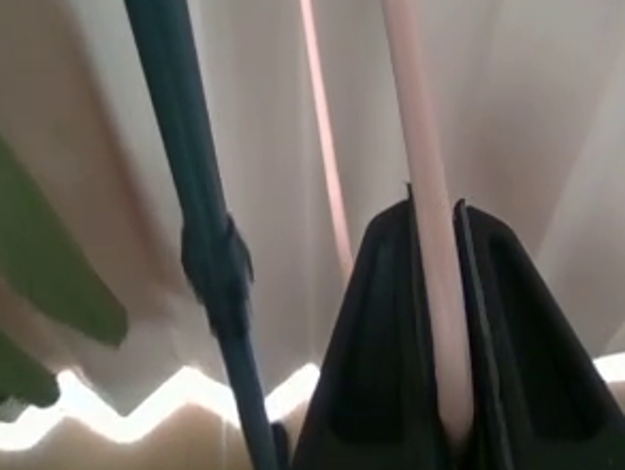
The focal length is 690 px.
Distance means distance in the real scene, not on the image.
Question: Straight-line distance, the spot at (521, 71) to the spot at (284, 112)? Reply in plain English.
Answer: Approximately 9.2 inches.

Question: In terms of distance to the camera, which is greater: the spot at (284, 112) or the spot at (269, 265)? Reply in plain English.
Answer: The spot at (269, 265) is farther.

Question: Say the depth of the spot at (212, 35). Reply in plain English.
Answer: It's about 22.5 inches away.

Question: Now find how far the spot at (235, 80) is from the spot at (269, 265). Reply in plain English.
Answer: ~12.4 inches

Question: Would you say the spot at (284, 233) sits under 20 inches away from the camera? Yes or no?
Answer: no

Question: From this vantage point, how far off is the spot at (521, 71)? Reply in plain English.
Answer: Roughly 26.3 inches.

Question: Is the spot at (212, 379) in front of the spot at (235, 80), as seen from the camera? Yes or no?
Answer: no

